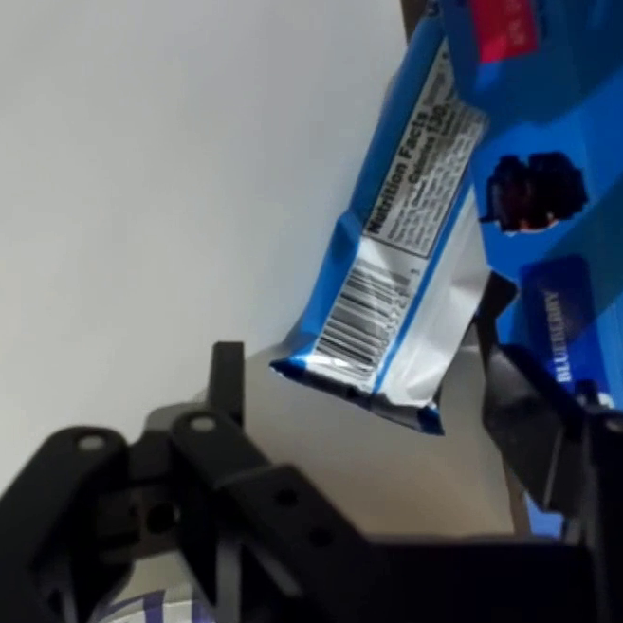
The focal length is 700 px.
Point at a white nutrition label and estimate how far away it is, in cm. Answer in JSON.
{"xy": [446, 127], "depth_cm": 17.7}
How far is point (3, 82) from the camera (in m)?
0.189
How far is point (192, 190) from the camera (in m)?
0.197
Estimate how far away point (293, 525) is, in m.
0.090
